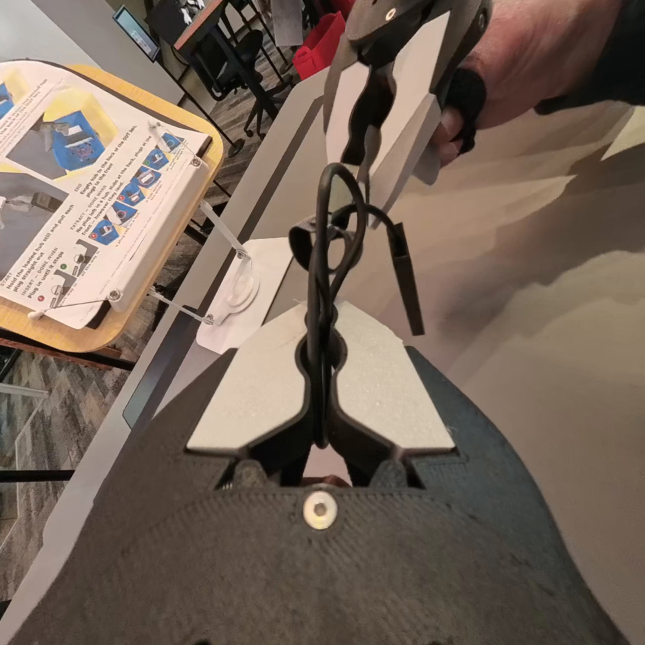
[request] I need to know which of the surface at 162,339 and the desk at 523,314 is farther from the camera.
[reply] The surface at 162,339
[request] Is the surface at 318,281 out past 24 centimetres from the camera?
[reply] No
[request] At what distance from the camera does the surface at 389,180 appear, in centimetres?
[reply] 14.1 centimetres
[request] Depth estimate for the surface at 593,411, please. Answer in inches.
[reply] 7.4 inches
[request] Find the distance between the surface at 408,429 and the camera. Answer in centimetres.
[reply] 6.7 centimetres
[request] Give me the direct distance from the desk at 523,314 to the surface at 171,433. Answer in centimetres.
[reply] 27.0 centimetres
